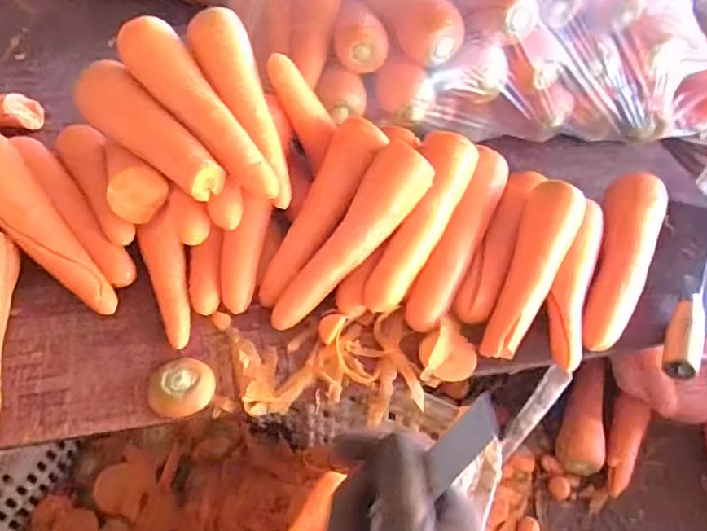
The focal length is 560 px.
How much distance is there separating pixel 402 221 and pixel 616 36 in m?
0.330

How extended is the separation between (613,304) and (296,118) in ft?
1.173

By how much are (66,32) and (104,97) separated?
42.5 centimetres

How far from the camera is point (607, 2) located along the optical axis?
0.615 m

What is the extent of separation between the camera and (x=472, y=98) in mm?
626

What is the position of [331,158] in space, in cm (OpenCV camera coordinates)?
(-2.2, -10.5, 55.3)

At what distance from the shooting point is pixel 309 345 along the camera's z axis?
20.72 inches

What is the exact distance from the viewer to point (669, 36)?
62.2 centimetres

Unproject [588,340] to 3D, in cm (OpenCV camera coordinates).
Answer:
(22.1, 7.1, 53.0)

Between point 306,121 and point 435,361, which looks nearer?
point 435,361

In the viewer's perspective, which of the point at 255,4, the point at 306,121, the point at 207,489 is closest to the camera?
the point at 306,121

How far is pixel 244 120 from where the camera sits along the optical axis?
1.721ft

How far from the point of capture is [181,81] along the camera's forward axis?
1.662ft

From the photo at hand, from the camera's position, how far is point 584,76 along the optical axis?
633 mm

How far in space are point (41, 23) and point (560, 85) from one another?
763 mm

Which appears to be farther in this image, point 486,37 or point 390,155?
point 486,37

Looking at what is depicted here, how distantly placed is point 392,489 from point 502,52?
47.6cm

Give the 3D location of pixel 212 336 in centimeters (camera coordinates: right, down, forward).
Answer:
(-13.3, 6.7, 52.8)

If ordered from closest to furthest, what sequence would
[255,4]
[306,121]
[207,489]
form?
[306,121] < [255,4] < [207,489]

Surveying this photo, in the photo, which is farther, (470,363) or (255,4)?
(255,4)

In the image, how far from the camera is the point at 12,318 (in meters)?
0.512

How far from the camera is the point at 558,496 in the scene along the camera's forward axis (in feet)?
2.631

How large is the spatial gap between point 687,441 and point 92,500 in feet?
2.772
